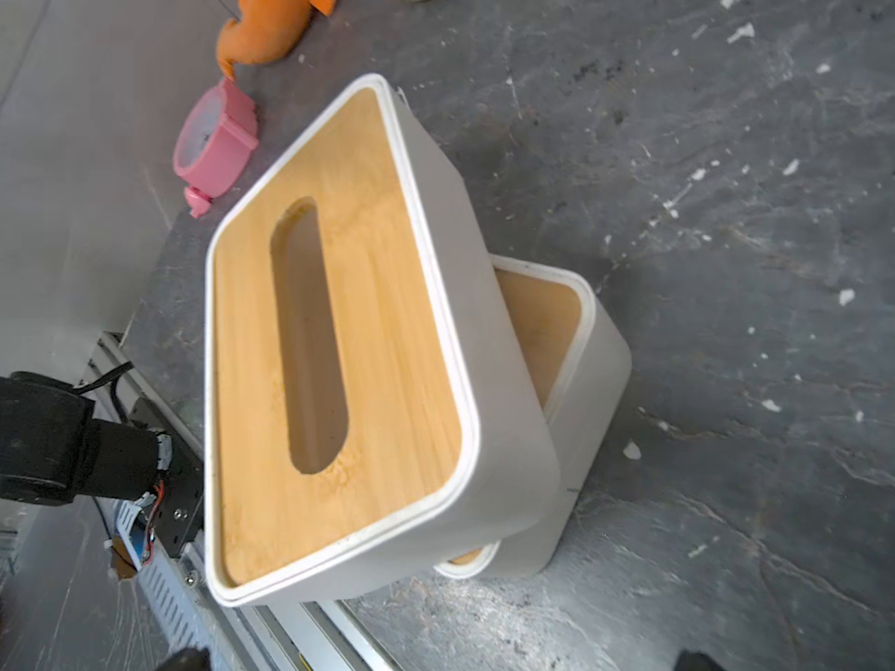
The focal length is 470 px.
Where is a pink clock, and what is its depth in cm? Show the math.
Position in the image: (216, 144)
Opposite edges: (188, 183), (246, 96)
Apparent size = √((246 - 188)² + (183 - 96)²) = 105 px
Actual size ≈ 11.1 cm
Distance = focal length · actual size / apparent size = 470 · 11.1 / 105 = 49.7 cm
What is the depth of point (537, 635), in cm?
21.7
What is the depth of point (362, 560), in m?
0.14
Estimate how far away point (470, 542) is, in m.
0.15
